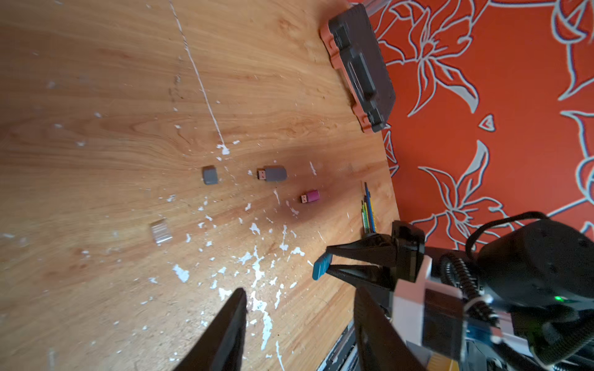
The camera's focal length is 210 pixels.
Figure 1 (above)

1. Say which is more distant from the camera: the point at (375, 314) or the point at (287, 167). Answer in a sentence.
The point at (287, 167) is farther.
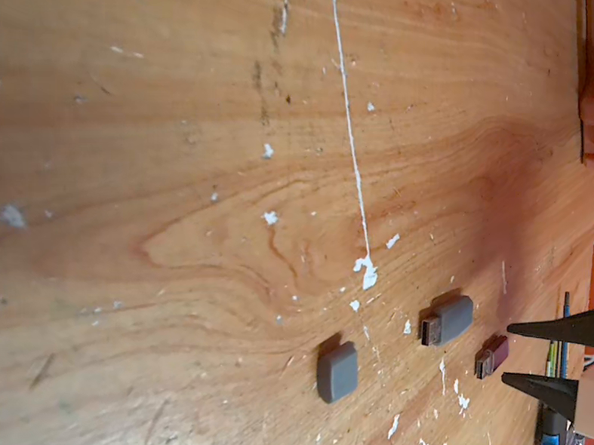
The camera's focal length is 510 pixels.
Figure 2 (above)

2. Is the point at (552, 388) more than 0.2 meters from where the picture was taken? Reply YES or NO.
YES
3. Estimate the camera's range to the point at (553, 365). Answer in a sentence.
The point at (553, 365) sits about 0.458 meters away.
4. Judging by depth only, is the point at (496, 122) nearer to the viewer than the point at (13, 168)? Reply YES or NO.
NO
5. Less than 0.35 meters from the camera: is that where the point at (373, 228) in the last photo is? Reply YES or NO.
YES
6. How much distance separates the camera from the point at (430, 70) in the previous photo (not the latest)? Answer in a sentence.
It's about 0.610 meters away.
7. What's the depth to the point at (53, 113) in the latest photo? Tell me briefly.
Close to 0.120 meters.
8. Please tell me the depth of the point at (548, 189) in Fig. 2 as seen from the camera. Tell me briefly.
0.398 meters or so.
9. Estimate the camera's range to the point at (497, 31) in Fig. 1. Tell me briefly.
Roughly 0.506 meters.
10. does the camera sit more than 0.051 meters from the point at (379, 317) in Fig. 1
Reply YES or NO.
YES
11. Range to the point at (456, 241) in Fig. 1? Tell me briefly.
0.649 meters or so.
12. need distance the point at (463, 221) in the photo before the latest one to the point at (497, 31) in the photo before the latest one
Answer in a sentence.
I get 0.476 meters.
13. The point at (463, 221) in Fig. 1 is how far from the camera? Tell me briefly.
Estimated at 0.628 meters.
